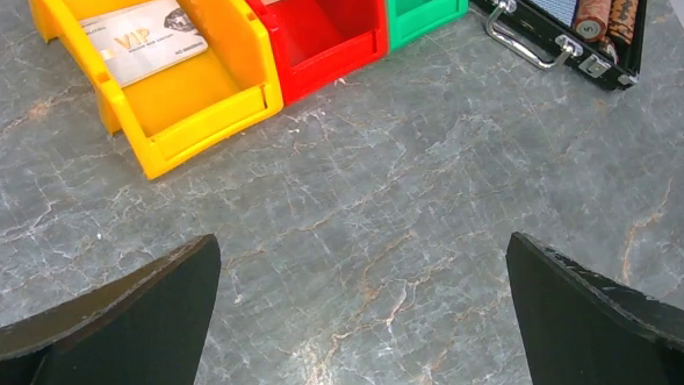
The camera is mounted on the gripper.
Query: Going by the photo, to move the gold VIP card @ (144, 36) to where the red bin @ (325, 25) is, would you go right or left?
Result: right
Query: If the camera-carrying gripper advances 0.24 m, do the fingertips stop short of the point even with the red bin @ (325, 25)? (yes/no)
Result: Yes.
